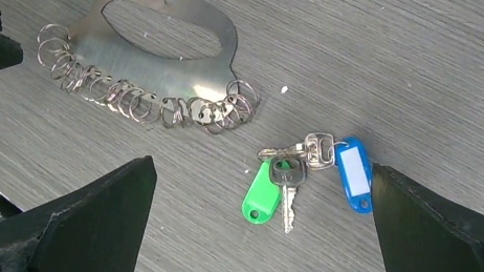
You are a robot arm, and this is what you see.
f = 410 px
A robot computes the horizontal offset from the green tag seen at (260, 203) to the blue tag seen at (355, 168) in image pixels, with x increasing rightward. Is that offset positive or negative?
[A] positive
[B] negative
A
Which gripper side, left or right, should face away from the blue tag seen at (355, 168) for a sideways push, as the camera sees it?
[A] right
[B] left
B
